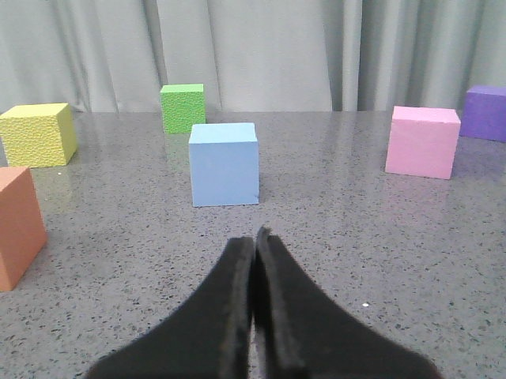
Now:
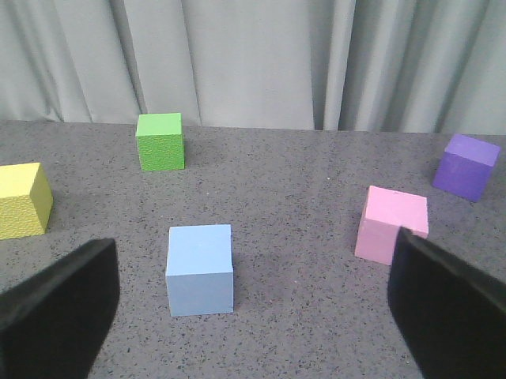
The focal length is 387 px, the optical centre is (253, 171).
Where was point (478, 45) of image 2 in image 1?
[484, 23]
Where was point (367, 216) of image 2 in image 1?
[394, 118]
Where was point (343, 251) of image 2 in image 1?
[373, 170]
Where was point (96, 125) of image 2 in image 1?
[121, 113]
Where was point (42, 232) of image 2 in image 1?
[64, 163]
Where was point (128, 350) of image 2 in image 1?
[147, 226]
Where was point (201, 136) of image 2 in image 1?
[222, 116]
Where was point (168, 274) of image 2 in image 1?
[191, 146]
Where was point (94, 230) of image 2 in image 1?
[116, 163]
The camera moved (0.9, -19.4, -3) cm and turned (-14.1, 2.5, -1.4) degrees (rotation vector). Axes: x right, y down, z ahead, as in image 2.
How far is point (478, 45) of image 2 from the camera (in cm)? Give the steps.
In image 1: (484, 23)
Lens distortion: small
With the camera's turn undone = (484, 23) rotated by (14.1, -2.5, 1.4) degrees = (496, -88)
Parallax in y = -88 − 45 = -133 px
Pixels from centre = -88 − 171 = -259 px
Depth = (focal length × move down − pixels from centre × move ahead) ÷ parallax = (387 × (-19.4) − (-259) × (-3)) ÷ (-133) = (-7507.8 − 777) ÷ (-133) = -8284.8 ÷ (-133) = 62.3 cm
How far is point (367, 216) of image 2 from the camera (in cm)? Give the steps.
In image 1: (394, 118)
Lens distortion: small
With the camera's turn undone = (394, 118) rotated by (14.1, -2.5, 1.4) degrees = (386, 21)
Parallax in y = 21 − 216 = -195 px
Pixels from centre = 21 − 171 = -150 px
Depth = (focal length × move down − pixels from centre × move ahead) ÷ parallax = (387 × (-19.4) − (-150) × (-3)) ÷ (-195) = (-7507.8 − 450) ÷ (-195) = -7957.8 ÷ (-195) = 40.8 cm
